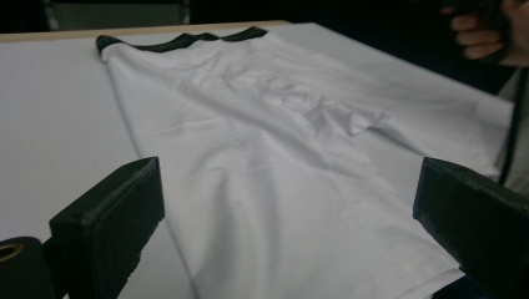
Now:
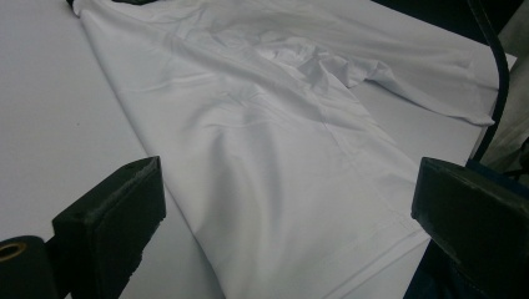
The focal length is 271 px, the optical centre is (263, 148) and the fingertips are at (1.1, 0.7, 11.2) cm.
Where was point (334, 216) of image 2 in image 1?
[332, 266]
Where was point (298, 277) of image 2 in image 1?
out of view
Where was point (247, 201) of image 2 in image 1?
[246, 247]
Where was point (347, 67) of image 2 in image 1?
[351, 116]
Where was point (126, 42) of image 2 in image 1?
[145, 87]
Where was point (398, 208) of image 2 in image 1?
[398, 261]
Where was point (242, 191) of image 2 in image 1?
[242, 236]
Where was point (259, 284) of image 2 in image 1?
out of view
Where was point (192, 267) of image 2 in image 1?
out of view
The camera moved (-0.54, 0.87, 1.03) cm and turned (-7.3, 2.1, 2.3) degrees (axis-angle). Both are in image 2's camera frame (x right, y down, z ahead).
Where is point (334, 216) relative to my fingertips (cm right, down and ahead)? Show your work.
Match in image 1: (332, 266)
Lens distortion: small
Corrected for the turn = (332, 266) rotated by (7.3, -2.1, -2.3) degrees = (322, 224)
Parallax in x = 322 − 334 = -12 px
Pixels from centre = 322 − 263 = 59 px
Depth = (focal length × move right − pixels from centre × move ahead) ÷ parallax = (271 × (-0.54) − 59 × 1.03) ÷ (-12) = (-146.34 − 60.77) ÷ (-12) = -207.11 ÷ (-12) = 17.3 cm
Right of the camera = (x − centre x) × depth ÷ focal length = (334 − 263) × 17.3 ÷ 271 = 4.5 cm
Down from the camera = (y − centre y) × depth ÷ focal length = (216 − 148) × 17.3 ÷ 271 = 4.3 cm
From the fingertips = (right, down, depth) − fingertips = (4.5, 4.3, 17.3) − (1.1, 0.7, 11.2) = (3.4, 3.6, 6.1) cm
Between the fingers? no
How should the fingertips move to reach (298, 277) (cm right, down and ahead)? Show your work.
Match in image 1: out of view, so can't triangulate
Depth ≈ 14.7 cm
Right of the camera = (x − centre x) × depth ÷ focal length = (298 − 263) × 14.7 ÷ 271 = 1.9 cm
Down from the camera = (y − centre y) × depth ÷ focal length = (277 − 148) × 14.7 ÷ 271 = 7.0 cm
From the fingertips = (right, down, depth) − fingertips = (1.9, 7.0, 14.7) − (1.1, 0.7, 11.2) = (0.8, 6.3, 3.5) cm
Between the fingers? no
